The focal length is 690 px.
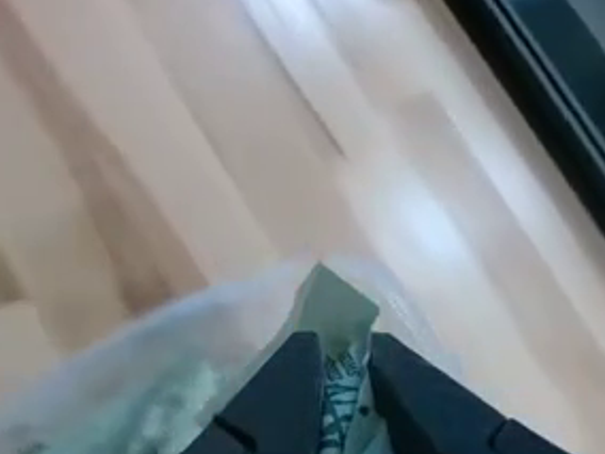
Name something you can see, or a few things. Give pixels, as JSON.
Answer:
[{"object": "clear plastic bin", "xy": [124, 414]}]

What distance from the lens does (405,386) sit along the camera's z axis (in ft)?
0.276

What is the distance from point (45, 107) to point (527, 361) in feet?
0.707

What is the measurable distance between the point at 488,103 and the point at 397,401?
0.303 meters

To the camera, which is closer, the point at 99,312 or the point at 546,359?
the point at 99,312

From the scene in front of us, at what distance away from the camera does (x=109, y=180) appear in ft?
0.776

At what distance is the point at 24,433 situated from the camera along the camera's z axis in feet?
0.619

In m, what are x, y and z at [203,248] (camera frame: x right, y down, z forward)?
(-0.035, 0.008, 0.242)

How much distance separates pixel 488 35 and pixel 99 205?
239 mm

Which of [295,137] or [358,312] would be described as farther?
[295,137]

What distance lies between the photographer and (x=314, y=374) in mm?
89

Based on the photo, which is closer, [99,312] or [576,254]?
[99,312]

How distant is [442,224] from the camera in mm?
305

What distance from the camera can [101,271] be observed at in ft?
0.723

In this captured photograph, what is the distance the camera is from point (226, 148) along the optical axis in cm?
26.7

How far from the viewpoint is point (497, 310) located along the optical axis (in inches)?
11.77

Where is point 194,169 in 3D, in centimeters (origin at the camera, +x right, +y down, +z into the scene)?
(-3.9, -2.1, 25.5)

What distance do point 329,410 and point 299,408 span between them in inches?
0.52
